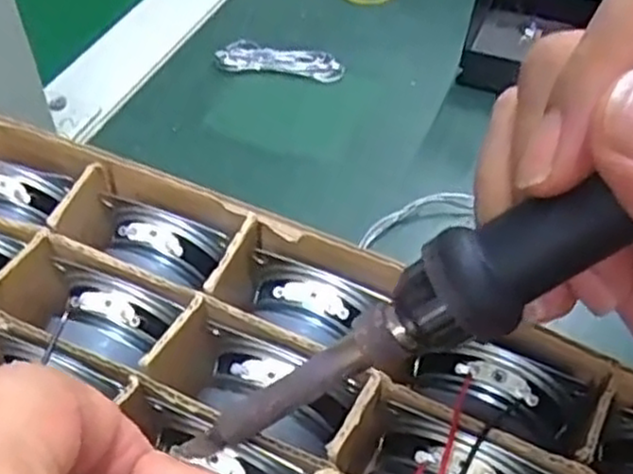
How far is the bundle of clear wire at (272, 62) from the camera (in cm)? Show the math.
Edges: (214, 54), (344, 68)
Physical span ~ 6.4 cm
Span in the image = sqrt((344 - 214)**2 + (68 - 54)**2) = 131 px
Focal length ~ 740 px
Depth = focal length * physical span / span in the image = 740 * 6.4 / 131 = 36.2 cm
